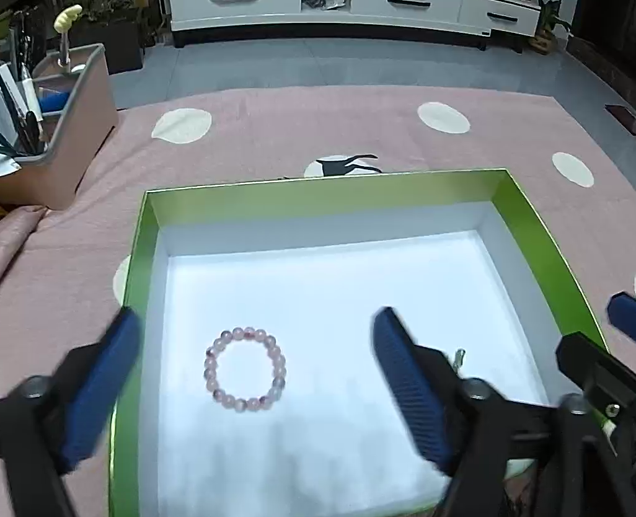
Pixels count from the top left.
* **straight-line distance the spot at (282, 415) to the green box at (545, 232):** 21.5 centimetres
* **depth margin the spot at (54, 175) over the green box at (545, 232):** 3.7 centimetres
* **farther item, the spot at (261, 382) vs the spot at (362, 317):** the spot at (362, 317)
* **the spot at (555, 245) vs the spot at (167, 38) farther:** the spot at (167, 38)
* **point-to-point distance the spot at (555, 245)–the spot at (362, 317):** 14.9 centimetres
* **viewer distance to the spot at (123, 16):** 127.1 centimetres
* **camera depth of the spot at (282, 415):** 22.4 centimetres
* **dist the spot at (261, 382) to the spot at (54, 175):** 25.4 centimetres
